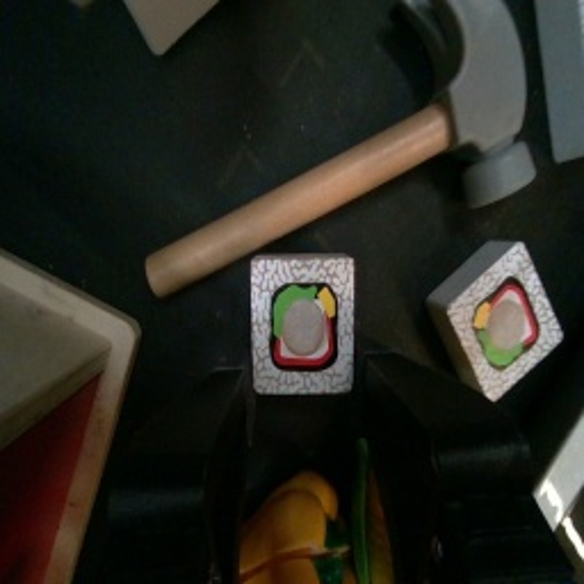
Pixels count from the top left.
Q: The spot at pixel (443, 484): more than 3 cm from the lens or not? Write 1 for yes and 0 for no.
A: 1
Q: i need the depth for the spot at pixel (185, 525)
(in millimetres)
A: Approximately 69 mm
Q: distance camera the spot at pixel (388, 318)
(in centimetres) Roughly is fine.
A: Approximately 16 cm
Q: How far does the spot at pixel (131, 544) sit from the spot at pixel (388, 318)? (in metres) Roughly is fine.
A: Approximately 0.12 m
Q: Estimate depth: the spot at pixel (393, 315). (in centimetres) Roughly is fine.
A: Approximately 16 cm
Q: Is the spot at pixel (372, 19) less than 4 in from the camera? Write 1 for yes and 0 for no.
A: 0
